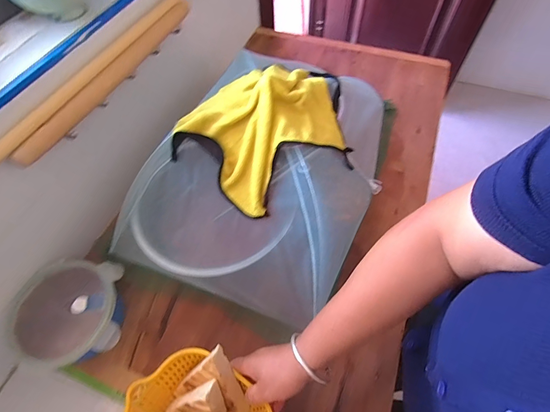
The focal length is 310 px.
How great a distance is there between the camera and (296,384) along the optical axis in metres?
0.349

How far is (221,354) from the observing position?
38.0 centimetres

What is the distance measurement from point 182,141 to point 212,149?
0.048 metres

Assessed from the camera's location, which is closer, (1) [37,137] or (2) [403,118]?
(1) [37,137]

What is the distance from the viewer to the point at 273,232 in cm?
47.8

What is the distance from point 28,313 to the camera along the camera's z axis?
0.479 metres

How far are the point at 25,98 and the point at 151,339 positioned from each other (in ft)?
1.331

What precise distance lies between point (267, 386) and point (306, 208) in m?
0.235

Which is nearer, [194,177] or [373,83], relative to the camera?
[194,177]

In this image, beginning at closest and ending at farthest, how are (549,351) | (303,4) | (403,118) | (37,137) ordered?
(549,351)
(37,137)
(403,118)
(303,4)

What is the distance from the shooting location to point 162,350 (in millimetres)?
517

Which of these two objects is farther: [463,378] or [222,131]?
[222,131]

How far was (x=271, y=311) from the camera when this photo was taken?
0.492 metres

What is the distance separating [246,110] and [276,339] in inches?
14.64

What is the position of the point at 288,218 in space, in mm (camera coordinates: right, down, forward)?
(21, 19, 472)

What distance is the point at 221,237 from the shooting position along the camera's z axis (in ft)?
1.603

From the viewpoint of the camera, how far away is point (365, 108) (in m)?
0.663

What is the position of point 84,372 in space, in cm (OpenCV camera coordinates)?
(-30.8, 26.9, 50.7)

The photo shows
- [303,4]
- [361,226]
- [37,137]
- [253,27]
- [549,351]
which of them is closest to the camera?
[549,351]

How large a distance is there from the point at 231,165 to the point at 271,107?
0.360 feet

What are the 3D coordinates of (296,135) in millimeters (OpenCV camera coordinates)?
(34, -110, 485)

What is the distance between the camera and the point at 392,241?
0.325m

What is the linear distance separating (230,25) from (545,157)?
1.041 meters
